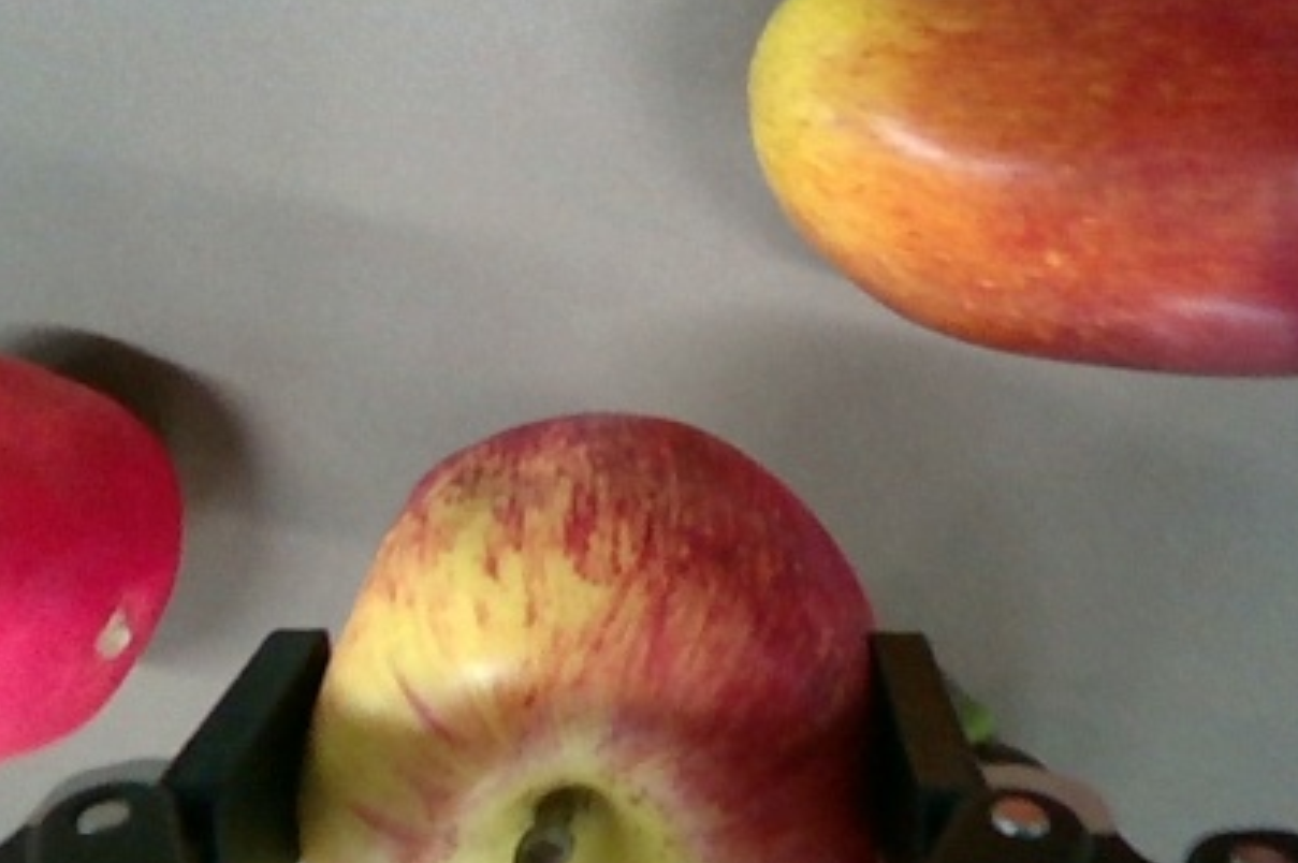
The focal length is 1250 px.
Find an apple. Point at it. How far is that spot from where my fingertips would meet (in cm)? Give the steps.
Where the fingertips would meet: at (595, 727), depth ≈ 16.4 cm
Apple: at (587, 764), depth ≈ 12.8 cm
Forward = object depth - fingertip depth = 12.8 - 16.4 = -3.6 cm
Right of the fingertips ≈ 0.1 cm
Down from the fingertips ≈ -1.0 cm
Distance = √(forward² + right² + down²) = √((-3.6)² + 0.1² + (-1.0)²) = 3.7 cm
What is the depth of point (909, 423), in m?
0.248
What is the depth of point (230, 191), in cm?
25.2
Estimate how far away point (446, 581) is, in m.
0.133
